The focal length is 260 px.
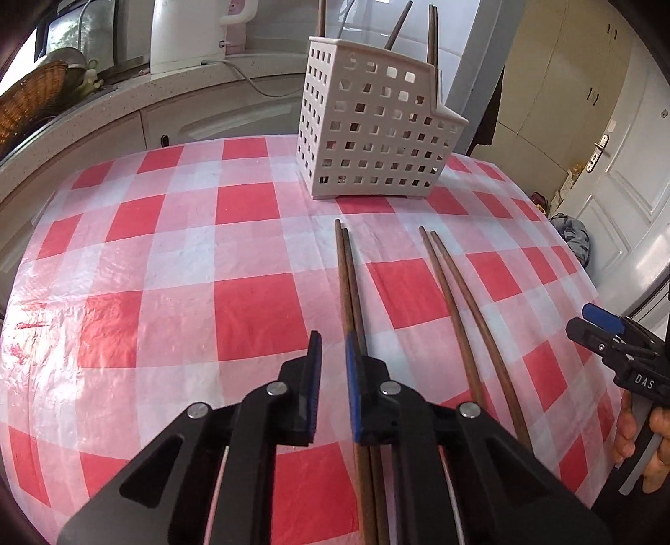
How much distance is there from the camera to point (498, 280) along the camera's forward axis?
8.83 inches

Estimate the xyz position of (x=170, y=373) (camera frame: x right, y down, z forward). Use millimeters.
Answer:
(-96, 57, 122)

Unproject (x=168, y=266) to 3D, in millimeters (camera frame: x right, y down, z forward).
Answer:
(-124, -7, 165)

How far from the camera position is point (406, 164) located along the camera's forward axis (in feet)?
0.76

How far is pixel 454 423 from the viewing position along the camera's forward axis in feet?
0.21

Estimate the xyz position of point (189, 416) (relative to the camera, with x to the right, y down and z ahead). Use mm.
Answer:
(-44, 43, 61)

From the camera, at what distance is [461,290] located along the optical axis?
20.3 centimetres

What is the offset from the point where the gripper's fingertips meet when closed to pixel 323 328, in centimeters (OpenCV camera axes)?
(-0.7, -0.1, 3.1)

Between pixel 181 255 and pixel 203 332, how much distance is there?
0.227 feet

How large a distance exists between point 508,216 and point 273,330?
1.192ft

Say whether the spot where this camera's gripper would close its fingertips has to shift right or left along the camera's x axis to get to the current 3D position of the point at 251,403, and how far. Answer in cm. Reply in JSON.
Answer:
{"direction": "left", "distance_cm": 2.5}

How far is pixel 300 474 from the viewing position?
0.345 feet

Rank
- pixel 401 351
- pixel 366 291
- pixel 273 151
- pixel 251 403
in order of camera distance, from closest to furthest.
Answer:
pixel 251 403 < pixel 401 351 < pixel 366 291 < pixel 273 151

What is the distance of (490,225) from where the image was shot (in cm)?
28.5

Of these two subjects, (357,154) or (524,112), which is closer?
(357,154)

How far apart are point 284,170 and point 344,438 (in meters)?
0.26

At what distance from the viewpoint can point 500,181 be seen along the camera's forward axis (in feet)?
1.33

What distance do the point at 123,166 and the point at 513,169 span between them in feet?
8.08

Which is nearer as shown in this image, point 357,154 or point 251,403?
point 251,403

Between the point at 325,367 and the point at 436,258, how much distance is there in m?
0.14

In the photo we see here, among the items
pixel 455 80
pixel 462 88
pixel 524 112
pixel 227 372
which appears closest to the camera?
pixel 227 372

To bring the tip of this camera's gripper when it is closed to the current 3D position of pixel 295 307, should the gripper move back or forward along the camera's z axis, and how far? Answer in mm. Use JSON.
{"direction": "forward", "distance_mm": 37}

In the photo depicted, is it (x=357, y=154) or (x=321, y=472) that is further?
(x=357, y=154)

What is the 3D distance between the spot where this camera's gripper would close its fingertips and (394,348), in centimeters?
5.2

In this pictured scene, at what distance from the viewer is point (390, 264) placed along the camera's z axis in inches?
8.11

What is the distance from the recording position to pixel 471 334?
17.8cm

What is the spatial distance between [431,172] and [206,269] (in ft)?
0.78
